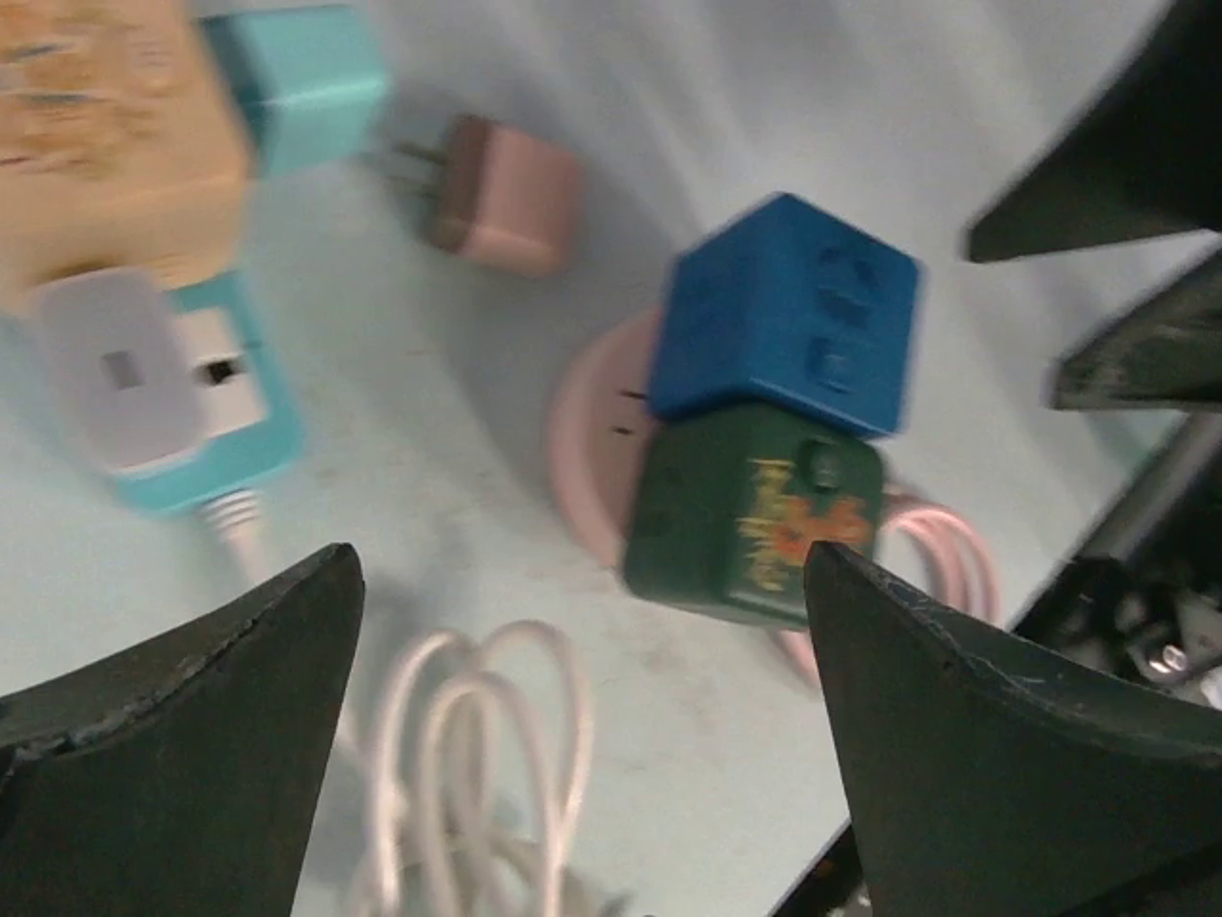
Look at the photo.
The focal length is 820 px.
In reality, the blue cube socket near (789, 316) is 7.5 centimetres wide.
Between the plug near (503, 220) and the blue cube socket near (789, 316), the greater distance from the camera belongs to the plug.
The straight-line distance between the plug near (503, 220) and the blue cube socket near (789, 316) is 9.8 centimetres.
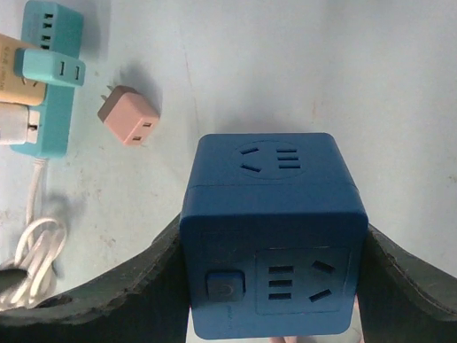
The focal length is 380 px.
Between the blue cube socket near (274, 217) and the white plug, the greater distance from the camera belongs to the white plug.
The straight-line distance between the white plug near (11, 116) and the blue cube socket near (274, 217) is 37.9 centimetres.
